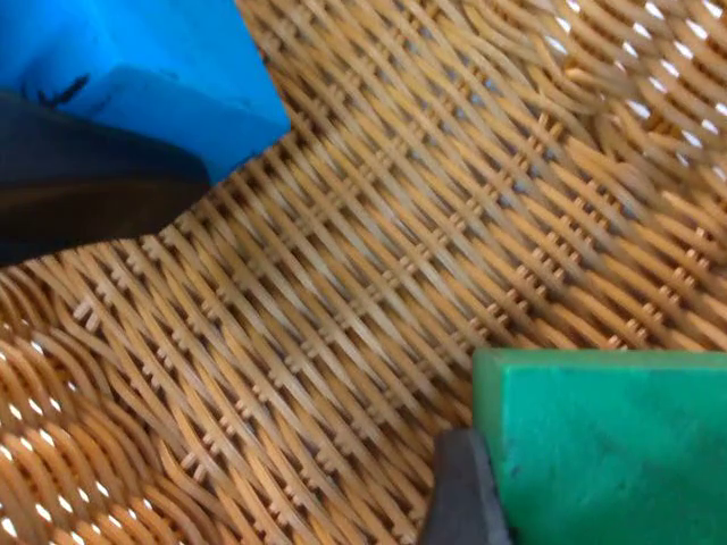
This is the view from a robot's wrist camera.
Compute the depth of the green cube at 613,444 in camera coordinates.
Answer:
That's 9.7 cm.
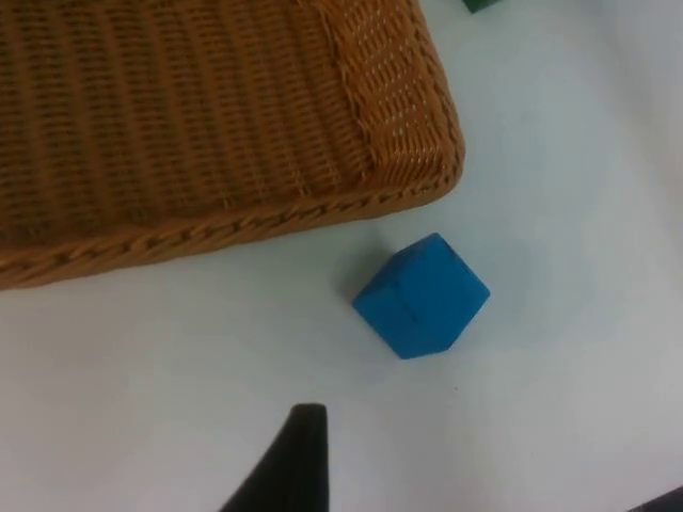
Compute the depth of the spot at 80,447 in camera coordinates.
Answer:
That's 31.2 cm.
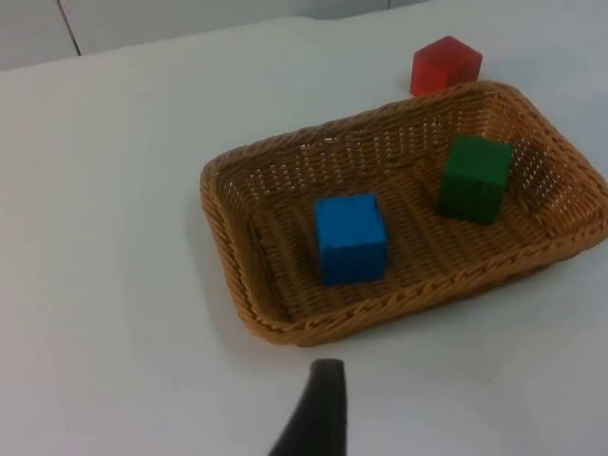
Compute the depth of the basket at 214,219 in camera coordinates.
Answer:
That's 44.4 cm.
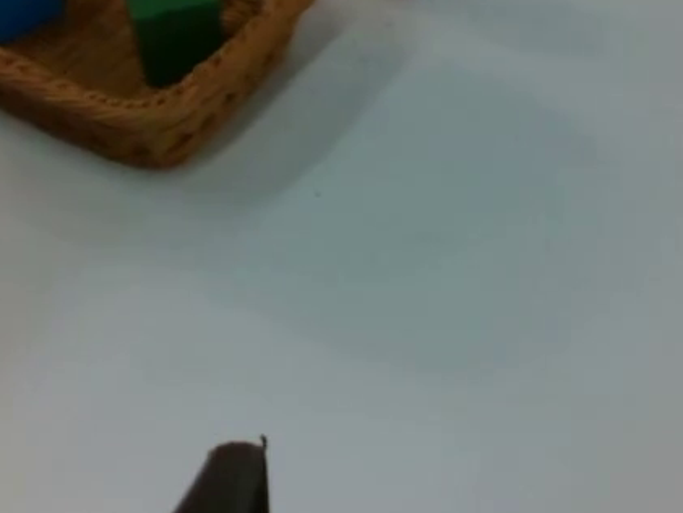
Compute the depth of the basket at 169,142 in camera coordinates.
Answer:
That's 52.8 cm.
